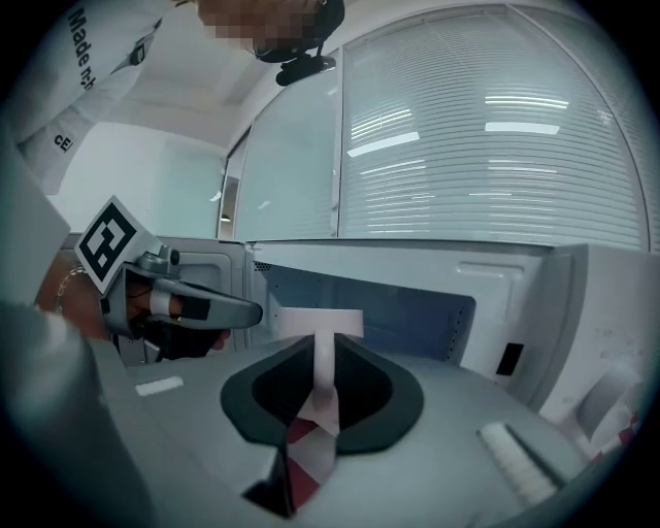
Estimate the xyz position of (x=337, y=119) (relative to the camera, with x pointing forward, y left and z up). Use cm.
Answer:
(53.9, -3.4, 61.9)

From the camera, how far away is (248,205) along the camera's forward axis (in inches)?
43.31

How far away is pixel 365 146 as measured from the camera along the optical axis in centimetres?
48.2

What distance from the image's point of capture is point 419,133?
36.5 centimetres

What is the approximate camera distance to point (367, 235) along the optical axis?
0.476 m

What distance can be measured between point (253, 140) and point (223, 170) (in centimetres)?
115.9

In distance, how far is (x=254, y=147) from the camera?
3.759 ft

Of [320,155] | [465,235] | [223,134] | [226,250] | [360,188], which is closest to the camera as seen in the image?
[226,250]

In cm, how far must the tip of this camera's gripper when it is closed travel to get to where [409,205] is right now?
42.8

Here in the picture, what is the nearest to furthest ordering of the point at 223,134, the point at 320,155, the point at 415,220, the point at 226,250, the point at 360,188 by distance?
the point at 226,250
the point at 415,220
the point at 360,188
the point at 320,155
the point at 223,134

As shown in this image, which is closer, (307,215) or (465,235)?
(465,235)

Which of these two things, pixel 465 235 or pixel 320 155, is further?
pixel 320 155

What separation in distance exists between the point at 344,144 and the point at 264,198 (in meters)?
0.624

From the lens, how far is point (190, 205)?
1.649m

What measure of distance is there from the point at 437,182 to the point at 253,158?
140.9 centimetres

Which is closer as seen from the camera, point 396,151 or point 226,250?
point 226,250

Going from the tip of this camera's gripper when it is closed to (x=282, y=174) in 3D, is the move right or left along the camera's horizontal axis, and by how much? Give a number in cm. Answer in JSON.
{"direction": "left", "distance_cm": 26.5}

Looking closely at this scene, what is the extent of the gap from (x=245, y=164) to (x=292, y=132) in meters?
0.746

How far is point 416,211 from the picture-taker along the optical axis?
0.388 metres

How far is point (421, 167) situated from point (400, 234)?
0.210 metres

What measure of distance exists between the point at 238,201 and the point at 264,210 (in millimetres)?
598

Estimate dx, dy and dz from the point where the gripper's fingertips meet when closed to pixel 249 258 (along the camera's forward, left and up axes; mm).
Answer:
(145, 133, 58)

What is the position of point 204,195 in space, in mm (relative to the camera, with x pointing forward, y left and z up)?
(1777, 1791, 940)

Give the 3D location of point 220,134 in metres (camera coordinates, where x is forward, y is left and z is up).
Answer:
(1.749, 1.740, 2.009)

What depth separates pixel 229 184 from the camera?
1972mm

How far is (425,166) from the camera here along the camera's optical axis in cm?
36.5
